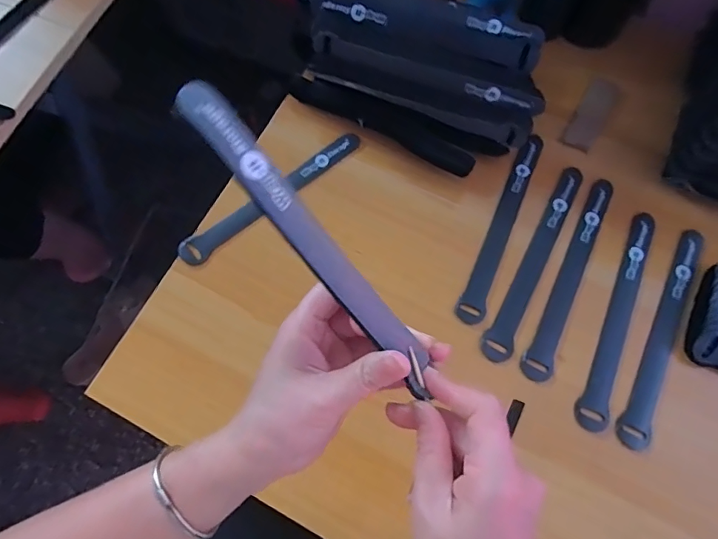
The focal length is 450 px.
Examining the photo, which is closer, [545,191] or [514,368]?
[514,368]

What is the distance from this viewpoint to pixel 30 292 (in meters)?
0.857

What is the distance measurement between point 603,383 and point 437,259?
16.9 cm

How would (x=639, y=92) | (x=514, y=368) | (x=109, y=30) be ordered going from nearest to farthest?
(x=514, y=368)
(x=639, y=92)
(x=109, y=30)

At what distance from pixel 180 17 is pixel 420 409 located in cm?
110.1

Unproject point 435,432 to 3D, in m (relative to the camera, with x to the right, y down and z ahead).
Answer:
(0.041, 0.086, 0.240)

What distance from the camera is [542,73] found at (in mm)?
489

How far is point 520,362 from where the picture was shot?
37.7 cm

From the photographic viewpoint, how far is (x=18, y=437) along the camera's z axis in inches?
35.94

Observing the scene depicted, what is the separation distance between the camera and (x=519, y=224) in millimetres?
420

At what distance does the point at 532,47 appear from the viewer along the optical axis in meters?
0.407

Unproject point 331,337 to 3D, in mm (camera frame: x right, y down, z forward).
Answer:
(-16, 41, 273)

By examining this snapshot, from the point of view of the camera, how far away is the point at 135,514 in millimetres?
258

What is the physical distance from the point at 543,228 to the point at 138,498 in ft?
1.238

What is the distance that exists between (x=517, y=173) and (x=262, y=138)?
0.257 metres

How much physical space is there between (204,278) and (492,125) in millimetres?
291

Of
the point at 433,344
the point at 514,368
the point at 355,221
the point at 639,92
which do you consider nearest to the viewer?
the point at 433,344

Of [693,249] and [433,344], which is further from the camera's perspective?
[693,249]

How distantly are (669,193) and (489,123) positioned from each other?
7.69 inches

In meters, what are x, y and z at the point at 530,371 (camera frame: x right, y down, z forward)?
(0.142, 0.084, 0.375)

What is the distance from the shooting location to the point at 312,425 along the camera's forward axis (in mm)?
244

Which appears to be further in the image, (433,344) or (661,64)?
(661,64)

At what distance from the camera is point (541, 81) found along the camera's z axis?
0.484 m
